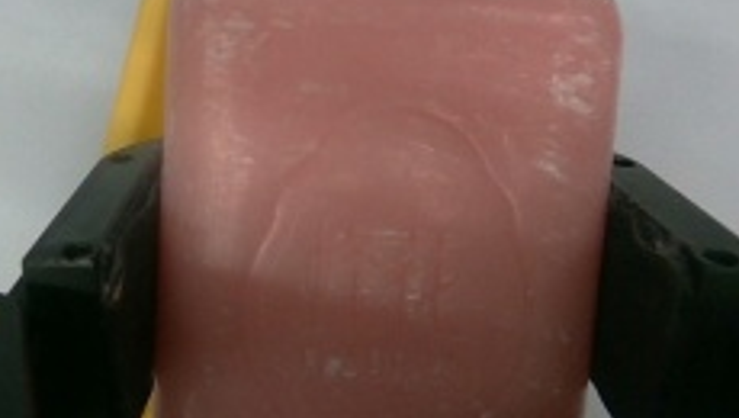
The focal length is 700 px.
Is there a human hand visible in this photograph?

No, there is no human hand visible in the photograph.

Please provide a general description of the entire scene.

A pink, rounded-edged block resembling a bar of soap, with a faint curved outline embossed on its face, is positioned between two black gripper fingers. Part of a yellow object is visible behind it on the left, and the background is a plain, pale grey or white.

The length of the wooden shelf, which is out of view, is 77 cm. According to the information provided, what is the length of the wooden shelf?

The wooden shelf is stated to be 77 cm long.

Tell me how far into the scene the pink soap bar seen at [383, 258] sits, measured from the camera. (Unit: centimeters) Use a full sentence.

The pink soap bar seen at [383, 258] lies at roughly 6.7 cm from the camera.

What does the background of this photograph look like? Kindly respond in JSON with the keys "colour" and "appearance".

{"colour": "pale grey or white", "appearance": "plain"}

